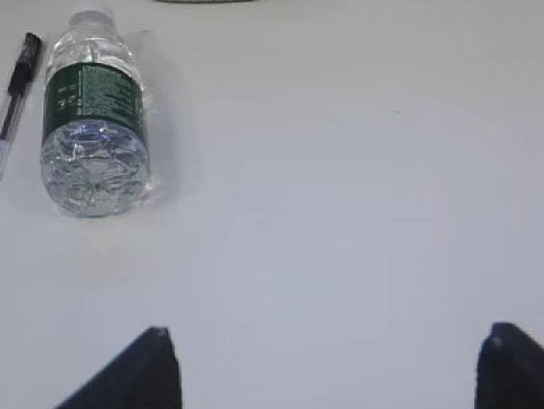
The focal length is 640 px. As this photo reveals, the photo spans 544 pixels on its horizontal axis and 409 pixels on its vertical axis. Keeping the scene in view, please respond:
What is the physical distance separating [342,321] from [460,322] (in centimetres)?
6.7

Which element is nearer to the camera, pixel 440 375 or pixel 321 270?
pixel 440 375

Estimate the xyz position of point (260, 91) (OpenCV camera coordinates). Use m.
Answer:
(-0.008, -0.085, 0.487)

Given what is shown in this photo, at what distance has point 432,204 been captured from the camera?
408 mm

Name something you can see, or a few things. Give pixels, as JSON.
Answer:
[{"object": "water bottle", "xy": [96, 116]}]

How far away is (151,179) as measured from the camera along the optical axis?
0.440 meters

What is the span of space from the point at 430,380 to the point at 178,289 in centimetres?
15.3

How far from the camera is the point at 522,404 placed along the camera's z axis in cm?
9.2

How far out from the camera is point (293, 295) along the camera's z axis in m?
0.376

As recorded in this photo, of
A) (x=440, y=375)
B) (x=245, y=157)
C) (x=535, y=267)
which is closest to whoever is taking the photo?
(x=440, y=375)

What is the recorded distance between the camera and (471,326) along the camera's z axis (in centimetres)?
35.4

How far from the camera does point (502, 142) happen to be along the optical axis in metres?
0.436

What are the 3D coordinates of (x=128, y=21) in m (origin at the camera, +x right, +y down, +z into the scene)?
(-0.117, -0.150, 0.548)

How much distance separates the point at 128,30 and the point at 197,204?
0.195m

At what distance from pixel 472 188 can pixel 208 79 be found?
0.215 metres

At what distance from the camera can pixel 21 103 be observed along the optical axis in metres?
0.494

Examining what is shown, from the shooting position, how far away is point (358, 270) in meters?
0.383

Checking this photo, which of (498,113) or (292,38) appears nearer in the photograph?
(498,113)
